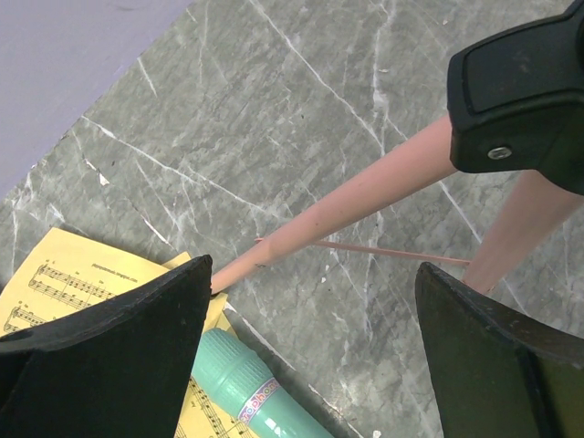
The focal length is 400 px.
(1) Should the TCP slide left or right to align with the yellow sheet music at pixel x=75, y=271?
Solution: Left
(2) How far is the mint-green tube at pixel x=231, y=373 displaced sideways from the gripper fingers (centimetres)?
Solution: Left: 6.3 centimetres
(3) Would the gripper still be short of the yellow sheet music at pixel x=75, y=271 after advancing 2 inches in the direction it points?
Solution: Yep
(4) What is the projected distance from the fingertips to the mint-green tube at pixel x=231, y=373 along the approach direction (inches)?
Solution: 0.5 inches
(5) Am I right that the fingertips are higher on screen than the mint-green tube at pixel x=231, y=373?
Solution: Yep
